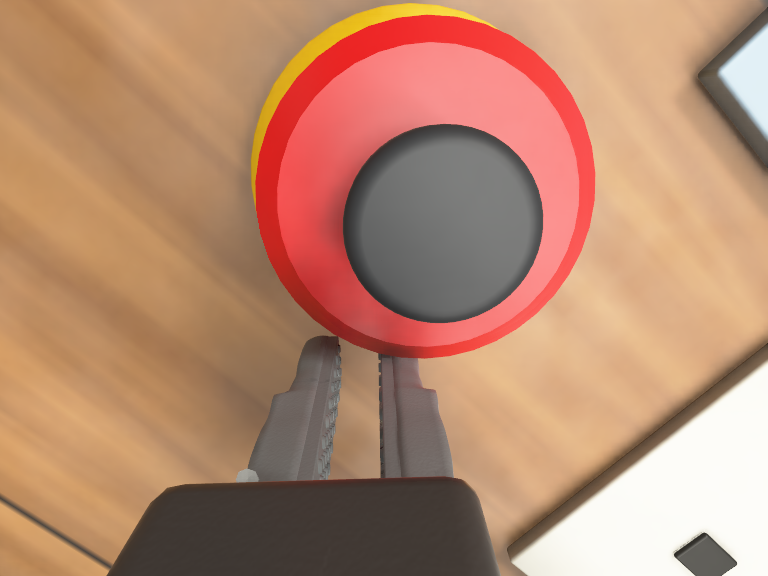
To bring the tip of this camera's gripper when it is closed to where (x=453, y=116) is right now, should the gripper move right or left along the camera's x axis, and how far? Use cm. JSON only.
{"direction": "right", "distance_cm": 2.4}

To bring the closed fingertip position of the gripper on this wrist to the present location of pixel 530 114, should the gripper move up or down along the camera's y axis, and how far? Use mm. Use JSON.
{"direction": "up", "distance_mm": 65}

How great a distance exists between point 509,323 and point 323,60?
8.3 cm

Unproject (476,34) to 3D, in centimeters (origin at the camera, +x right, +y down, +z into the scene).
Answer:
(2.2, -6.0, 11.7)

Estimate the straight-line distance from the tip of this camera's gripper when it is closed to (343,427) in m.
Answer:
0.083

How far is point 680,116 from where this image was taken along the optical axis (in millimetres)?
197

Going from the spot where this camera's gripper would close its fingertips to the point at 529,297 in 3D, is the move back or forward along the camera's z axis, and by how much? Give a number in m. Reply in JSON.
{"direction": "back", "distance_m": 0.034}

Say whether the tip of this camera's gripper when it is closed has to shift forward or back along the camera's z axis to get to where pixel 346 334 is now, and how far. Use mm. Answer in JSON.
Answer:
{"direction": "back", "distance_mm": 27}

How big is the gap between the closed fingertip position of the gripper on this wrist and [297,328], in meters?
0.063

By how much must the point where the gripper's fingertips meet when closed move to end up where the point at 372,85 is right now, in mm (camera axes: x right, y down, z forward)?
(5, -71, -51)

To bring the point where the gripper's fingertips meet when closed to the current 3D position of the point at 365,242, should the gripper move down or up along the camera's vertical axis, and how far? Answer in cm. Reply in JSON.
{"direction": "up", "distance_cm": 3.2}

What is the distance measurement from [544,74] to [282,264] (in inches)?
3.18

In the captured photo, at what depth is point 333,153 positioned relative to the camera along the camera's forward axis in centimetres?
12.0

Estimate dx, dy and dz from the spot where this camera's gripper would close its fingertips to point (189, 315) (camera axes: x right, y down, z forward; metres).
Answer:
(-0.077, -0.011, 0.052)

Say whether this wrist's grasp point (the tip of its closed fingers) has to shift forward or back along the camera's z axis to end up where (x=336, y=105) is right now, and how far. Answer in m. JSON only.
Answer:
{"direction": "back", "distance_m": 0.049}

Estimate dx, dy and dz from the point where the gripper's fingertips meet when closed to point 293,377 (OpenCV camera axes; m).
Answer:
(-0.034, 0.018, 0.062)

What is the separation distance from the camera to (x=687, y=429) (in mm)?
230

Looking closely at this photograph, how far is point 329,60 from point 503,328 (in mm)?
83

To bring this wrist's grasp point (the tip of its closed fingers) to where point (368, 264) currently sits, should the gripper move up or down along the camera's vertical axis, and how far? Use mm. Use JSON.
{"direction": "up", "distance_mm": 28}

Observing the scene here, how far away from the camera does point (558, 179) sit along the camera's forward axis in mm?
124
